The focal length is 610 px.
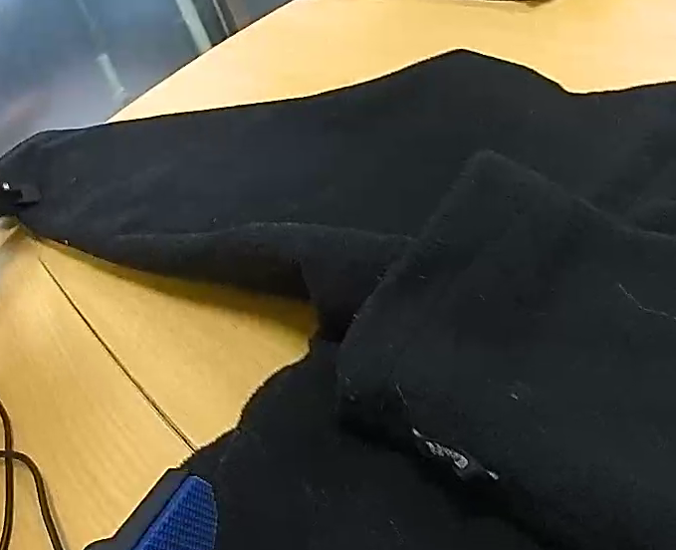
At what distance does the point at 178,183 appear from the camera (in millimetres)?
393

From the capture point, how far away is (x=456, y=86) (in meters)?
0.336

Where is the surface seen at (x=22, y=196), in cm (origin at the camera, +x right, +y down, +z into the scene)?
(-27.6, -6.6, 47.8)

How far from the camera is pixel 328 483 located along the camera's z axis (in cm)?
19.5

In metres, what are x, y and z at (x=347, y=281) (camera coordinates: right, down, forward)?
(0.004, 0.003, 0.253)

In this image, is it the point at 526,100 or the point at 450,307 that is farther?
the point at 526,100

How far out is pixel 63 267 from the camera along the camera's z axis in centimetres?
39.7

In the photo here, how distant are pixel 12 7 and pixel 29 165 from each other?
1159mm

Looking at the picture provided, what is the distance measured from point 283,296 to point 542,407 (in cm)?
13.9

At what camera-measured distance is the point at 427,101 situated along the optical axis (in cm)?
33.6

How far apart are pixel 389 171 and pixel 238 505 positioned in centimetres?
18.5

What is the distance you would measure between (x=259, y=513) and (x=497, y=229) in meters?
0.141

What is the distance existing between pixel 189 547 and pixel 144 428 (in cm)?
17.1

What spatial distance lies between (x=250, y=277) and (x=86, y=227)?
0.588 feet

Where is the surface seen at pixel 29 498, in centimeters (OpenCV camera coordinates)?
(-15.4, 10.3, 25.6)

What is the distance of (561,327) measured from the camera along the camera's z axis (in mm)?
207

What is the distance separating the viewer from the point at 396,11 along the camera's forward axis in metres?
0.547

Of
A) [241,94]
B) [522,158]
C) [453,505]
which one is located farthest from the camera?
[241,94]

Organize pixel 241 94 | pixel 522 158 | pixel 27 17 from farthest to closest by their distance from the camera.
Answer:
1. pixel 27 17
2. pixel 241 94
3. pixel 522 158

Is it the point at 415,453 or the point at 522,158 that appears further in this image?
the point at 522,158

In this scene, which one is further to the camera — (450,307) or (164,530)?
(450,307)

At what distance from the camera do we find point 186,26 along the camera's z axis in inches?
65.37

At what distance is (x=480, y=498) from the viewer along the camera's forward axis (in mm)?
175
